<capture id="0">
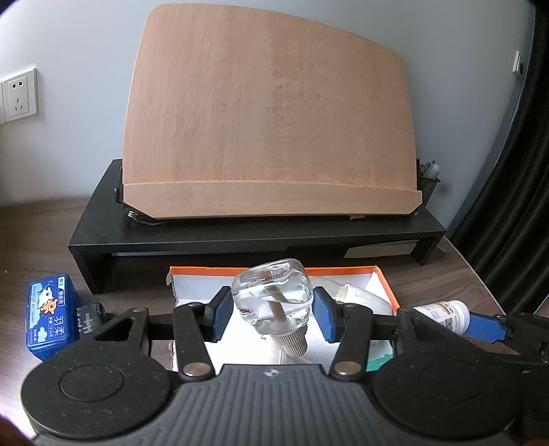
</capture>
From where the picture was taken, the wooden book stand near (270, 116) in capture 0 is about 256 mm away.
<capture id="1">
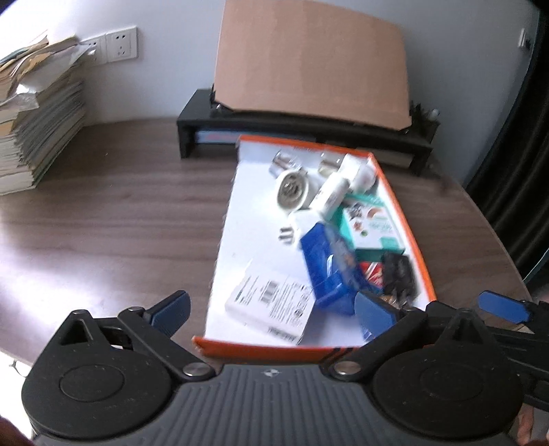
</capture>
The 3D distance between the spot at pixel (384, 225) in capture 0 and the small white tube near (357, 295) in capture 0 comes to 112 mm.
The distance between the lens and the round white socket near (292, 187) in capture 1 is 322 mm.
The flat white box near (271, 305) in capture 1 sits 218 mm from the camera.
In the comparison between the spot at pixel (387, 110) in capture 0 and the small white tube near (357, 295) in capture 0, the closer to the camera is the small white tube near (357, 295) in capture 0.
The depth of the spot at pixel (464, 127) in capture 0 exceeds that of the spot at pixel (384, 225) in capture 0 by 176 mm.
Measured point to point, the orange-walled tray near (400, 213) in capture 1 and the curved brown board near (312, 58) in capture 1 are 316 mm apart.
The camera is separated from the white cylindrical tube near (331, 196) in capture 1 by 301 mm.
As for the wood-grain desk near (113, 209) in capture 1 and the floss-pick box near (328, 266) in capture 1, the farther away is the wood-grain desk.
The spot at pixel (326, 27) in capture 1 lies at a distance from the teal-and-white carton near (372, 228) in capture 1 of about 398 mm.
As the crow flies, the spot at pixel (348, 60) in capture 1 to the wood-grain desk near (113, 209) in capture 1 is 478 mm.
